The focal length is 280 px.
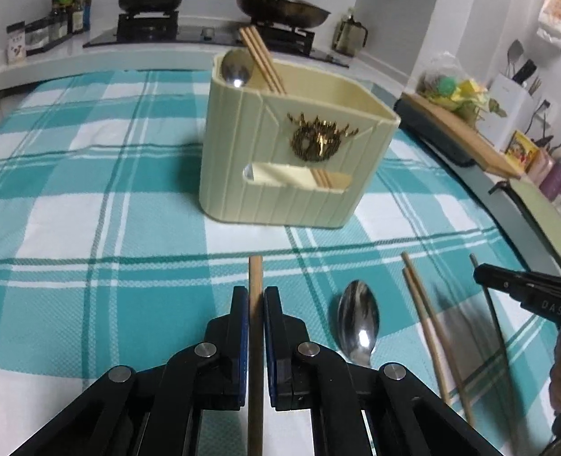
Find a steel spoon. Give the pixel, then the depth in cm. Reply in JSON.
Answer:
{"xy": [358, 329], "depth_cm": 19.0}

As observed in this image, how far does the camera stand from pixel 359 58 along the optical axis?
1.012 metres

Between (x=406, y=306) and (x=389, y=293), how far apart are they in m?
0.022

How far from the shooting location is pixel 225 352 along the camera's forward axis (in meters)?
0.076

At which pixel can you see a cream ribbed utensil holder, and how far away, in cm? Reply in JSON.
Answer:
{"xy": [291, 164], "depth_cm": 21.7}

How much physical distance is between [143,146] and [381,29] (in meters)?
1.076

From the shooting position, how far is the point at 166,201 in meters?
0.250

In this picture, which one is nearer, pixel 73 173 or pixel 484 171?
pixel 73 173

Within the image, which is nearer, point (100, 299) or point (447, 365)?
point (100, 299)

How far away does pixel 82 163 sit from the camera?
9.99 inches

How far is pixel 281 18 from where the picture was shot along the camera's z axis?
2.199ft

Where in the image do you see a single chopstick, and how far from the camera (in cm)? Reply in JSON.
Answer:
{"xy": [255, 318], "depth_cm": 11.5}

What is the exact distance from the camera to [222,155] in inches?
8.06

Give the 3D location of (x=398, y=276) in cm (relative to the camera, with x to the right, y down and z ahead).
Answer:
(12.1, 4.8, 26.2)

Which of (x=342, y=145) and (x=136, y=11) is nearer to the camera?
(x=342, y=145)

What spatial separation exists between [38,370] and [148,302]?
0.329ft

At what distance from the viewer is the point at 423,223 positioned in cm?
34.0

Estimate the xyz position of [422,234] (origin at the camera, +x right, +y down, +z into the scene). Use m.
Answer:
(0.181, 0.009, 0.322)

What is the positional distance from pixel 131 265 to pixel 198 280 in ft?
0.181

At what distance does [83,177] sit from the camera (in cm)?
23.9
